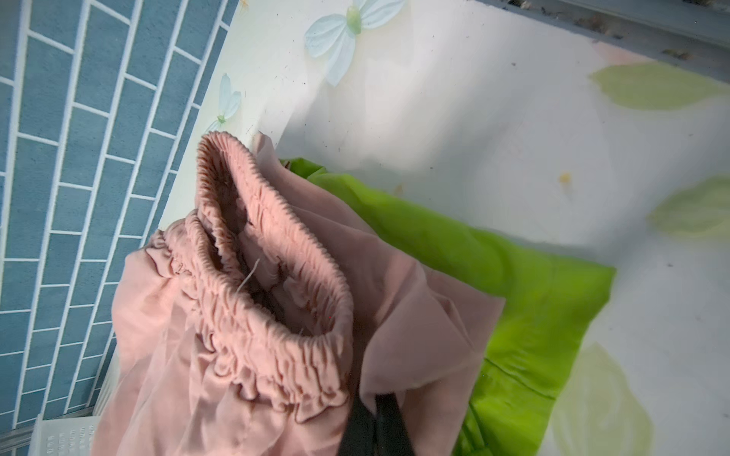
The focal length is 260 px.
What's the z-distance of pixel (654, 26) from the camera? 0.111 m
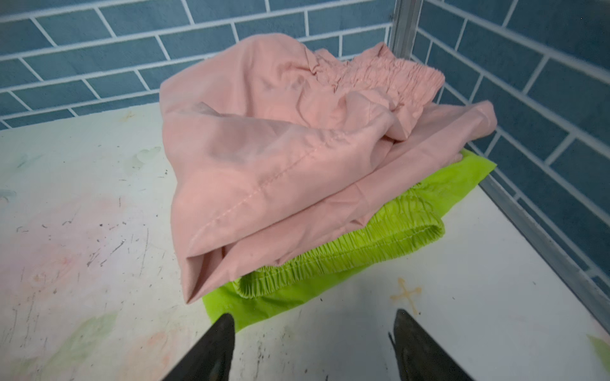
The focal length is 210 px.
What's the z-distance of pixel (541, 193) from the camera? 0.235 m
